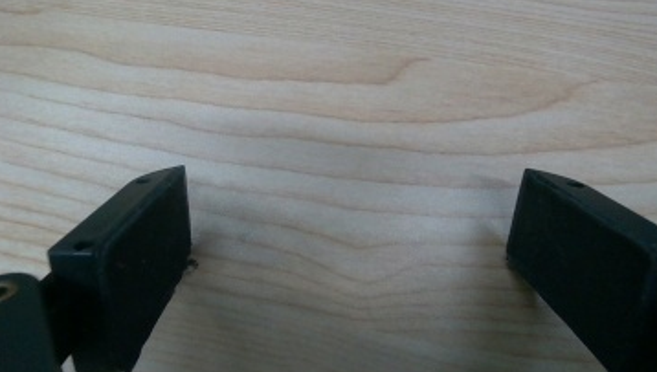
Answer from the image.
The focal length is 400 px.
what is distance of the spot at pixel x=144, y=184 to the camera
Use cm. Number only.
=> 7.6
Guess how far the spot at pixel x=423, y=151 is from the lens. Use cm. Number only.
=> 11.4
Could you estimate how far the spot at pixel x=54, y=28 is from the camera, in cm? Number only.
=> 13.1
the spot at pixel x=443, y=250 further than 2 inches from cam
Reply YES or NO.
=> YES
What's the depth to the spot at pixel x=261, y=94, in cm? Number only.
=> 12.1
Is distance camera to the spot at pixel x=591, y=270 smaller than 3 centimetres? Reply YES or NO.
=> NO
